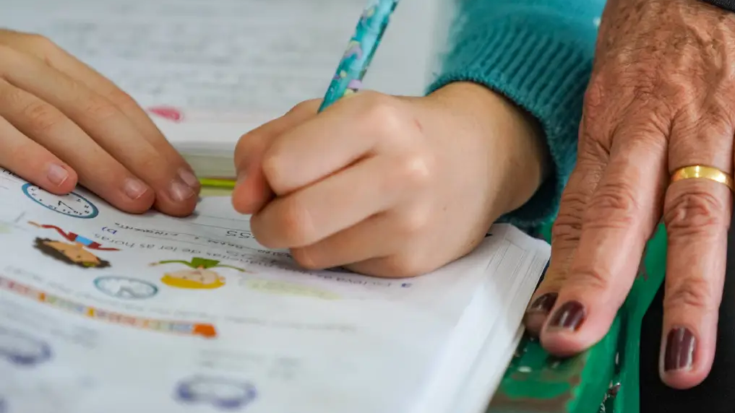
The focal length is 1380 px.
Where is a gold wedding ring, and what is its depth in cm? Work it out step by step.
Location: (703, 175)
Edges: (675, 170), (733, 179)
Span in pixels = sqrt((733 - 675)**2 + (179 - 170)**2) = 59 px
True span ~ 1.9 cm
Distance from the camera = focal length * true span / span in pixels = 1380 * 1.9 / 59 = 44.4 cm
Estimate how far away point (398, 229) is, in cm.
41.9
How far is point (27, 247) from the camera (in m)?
0.408
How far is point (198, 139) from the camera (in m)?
0.497
